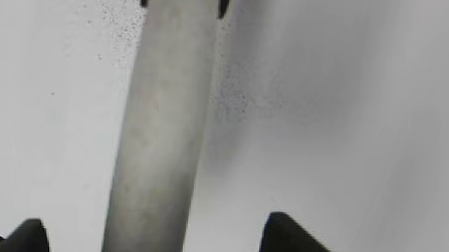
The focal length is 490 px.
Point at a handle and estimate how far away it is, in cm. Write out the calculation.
Pixel: (153, 132)
Endpoints: (117, 156), (196, 169)
Apparent size = sqrt((196 - 117)**2 + (169 - 156)**2) = 80 px
Real size ~ 1.7 cm
Depth = focal length * real size / apparent size = 490 * 1.7 / 80 = 10.4 cm
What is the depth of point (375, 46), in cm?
23.3
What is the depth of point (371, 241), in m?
0.289
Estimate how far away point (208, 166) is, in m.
0.266
